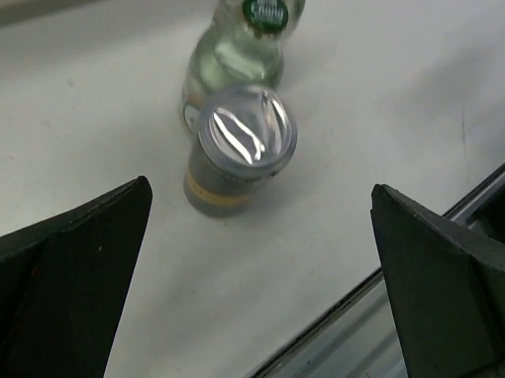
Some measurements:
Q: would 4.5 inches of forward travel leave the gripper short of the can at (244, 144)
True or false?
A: false
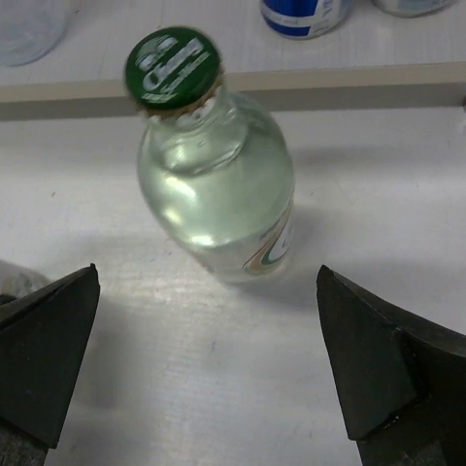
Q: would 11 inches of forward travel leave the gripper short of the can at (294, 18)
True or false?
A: false
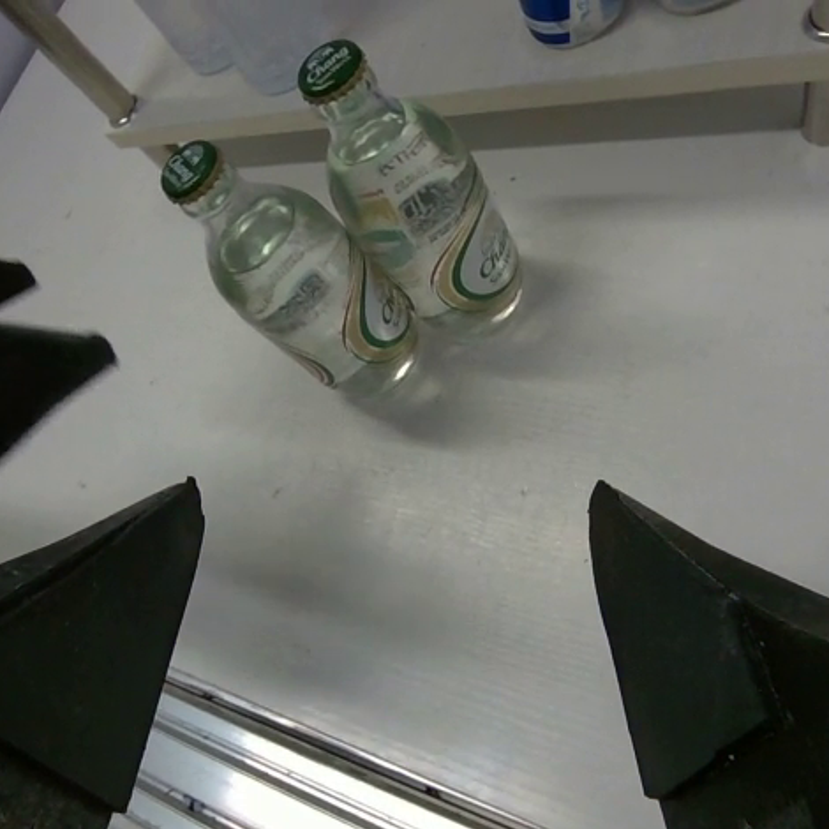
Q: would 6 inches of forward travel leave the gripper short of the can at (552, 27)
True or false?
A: true
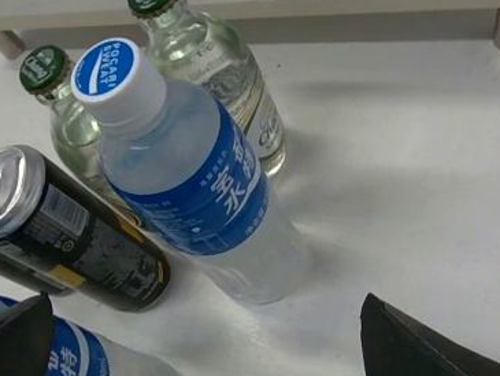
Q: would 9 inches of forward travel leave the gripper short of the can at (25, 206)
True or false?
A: false
